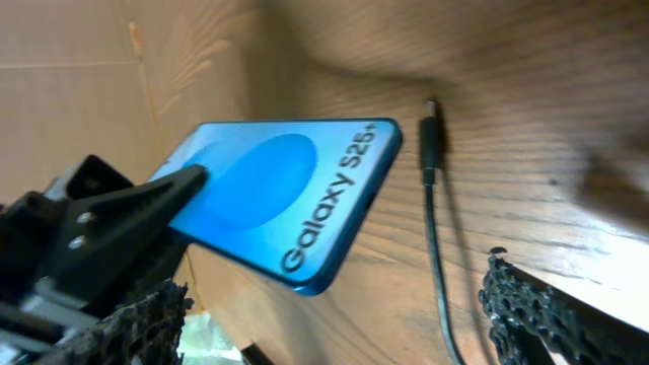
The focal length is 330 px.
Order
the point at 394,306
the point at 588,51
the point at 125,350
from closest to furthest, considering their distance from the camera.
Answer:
the point at 125,350 < the point at 588,51 < the point at 394,306

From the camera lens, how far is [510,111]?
4.62 inches

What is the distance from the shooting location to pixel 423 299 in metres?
0.174

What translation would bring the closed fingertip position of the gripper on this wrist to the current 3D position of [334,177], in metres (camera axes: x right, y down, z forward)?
(0.005, -0.036, 0.022)

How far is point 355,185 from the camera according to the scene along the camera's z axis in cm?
11.0

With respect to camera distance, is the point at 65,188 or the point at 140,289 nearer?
the point at 140,289

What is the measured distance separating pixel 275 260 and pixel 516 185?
0.092 m

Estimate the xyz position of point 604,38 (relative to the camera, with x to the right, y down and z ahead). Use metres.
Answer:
(0.080, -0.040, 0.092)

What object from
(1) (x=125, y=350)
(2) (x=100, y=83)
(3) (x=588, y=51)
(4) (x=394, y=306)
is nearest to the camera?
(1) (x=125, y=350)

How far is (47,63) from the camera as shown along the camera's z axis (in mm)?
613

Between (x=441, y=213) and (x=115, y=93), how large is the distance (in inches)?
29.16

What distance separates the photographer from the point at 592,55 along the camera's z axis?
9.5 centimetres

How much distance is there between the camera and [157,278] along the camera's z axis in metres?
0.155

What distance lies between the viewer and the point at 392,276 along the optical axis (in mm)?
191

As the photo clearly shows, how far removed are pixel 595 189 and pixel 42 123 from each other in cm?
80.4

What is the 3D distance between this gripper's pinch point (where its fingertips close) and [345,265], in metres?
0.137

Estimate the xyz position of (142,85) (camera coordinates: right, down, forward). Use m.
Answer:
(-0.386, -0.205, 0.705)

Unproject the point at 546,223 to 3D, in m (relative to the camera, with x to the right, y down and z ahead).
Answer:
(0.080, 0.015, 0.116)

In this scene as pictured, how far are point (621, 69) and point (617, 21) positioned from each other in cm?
1.3

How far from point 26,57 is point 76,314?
695 millimetres

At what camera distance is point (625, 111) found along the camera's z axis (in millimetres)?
92

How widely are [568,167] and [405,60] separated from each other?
7.9 cm

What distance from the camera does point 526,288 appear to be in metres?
0.079

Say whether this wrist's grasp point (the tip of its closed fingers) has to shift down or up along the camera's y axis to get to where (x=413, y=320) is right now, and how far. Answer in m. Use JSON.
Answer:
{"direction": "down", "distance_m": 0.044}

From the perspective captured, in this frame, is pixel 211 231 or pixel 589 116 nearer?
pixel 589 116

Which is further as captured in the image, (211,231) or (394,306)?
(394,306)

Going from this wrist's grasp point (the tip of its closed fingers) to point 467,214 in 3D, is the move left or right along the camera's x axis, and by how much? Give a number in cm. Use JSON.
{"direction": "right", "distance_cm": 6.3}
